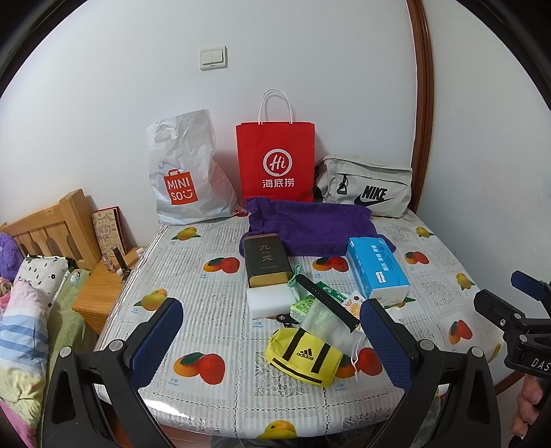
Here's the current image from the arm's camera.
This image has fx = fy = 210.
Operator: Moving sideways at a steady speed, the blue tissue pack seen at [377, 271] would exit the picture slowest by heading which way, right or left?
Robot: left
Operator: Turn the photo upside down with a half-turn. Is the white sponge seen at [267, 302] then to the right or left of the blue tissue pack seen at [377, 271]?
Robot: right
